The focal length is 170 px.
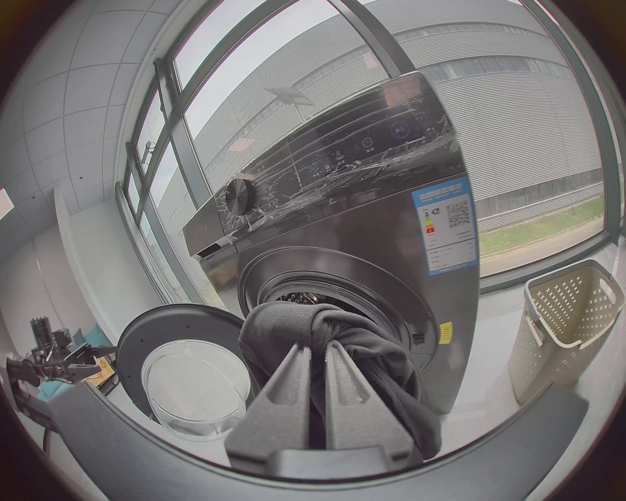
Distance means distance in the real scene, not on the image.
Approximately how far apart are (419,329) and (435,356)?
8.7 cm

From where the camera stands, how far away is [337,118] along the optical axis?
16.5cm

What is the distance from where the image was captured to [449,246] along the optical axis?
17.1 cm

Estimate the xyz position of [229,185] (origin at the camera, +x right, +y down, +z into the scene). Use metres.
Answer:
(-0.137, -0.106, 0.251)

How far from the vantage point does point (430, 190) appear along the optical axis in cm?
15.7

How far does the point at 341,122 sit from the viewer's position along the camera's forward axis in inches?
6.47

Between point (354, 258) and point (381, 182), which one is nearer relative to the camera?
point (381, 182)

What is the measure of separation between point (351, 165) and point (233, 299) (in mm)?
421

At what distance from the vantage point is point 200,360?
12.33 inches

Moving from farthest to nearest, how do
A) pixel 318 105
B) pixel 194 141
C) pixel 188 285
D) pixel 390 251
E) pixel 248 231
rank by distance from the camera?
pixel 188 285, pixel 194 141, pixel 318 105, pixel 248 231, pixel 390 251

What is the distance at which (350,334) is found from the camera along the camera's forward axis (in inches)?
3.40

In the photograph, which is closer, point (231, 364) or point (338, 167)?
point (338, 167)

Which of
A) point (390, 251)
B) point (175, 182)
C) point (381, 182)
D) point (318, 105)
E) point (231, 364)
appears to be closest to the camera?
point (381, 182)

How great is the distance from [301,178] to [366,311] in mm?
226

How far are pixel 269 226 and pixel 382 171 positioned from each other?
0.583 ft

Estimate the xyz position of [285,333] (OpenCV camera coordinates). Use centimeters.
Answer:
(-1.4, 4.3, 8.1)

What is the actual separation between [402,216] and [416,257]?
57mm

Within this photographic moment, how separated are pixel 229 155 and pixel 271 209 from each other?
1.124m

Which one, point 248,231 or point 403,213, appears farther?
point 248,231

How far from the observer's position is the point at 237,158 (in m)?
1.001

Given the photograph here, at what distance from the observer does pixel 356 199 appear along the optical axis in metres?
0.194

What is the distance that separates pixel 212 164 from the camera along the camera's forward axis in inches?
44.12

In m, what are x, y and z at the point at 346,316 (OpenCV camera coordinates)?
(0.018, 0.036, 0.088)
